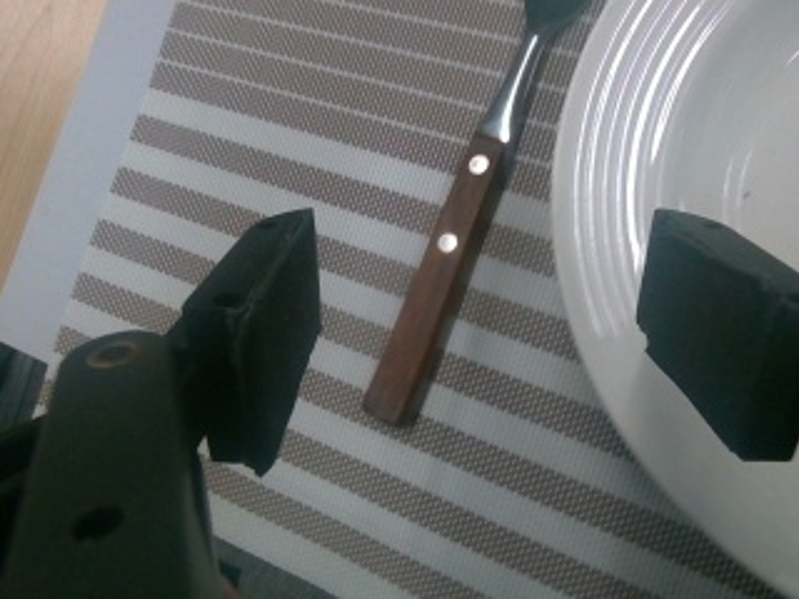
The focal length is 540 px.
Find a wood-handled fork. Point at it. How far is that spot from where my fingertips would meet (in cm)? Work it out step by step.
Where the fingertips would meet: pixel (471, 276), depth ≈ 10.8 cm
Wood-handled fork: pixel (448, 268), depth ≈ 17.0 cm
Ahead = object depth - fingertip depth = 17.0 - 10.8 = 6.2 cm
Right of the fingertips ≈ -0.4 cm
Down from the fingertips ≈ -0.5 cm
Total distance = √(ahead² + right² + down²) = √(6.2² + (-0.4)² + (-0.5)²) = 6.2 cm
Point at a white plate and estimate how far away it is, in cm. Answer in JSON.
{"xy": [792, 150], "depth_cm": 15.2}
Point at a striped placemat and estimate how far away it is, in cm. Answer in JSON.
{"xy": [293, 160], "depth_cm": 19.6}
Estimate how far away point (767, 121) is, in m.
0.152
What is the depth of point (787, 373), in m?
0.080
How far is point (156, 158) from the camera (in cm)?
21.1
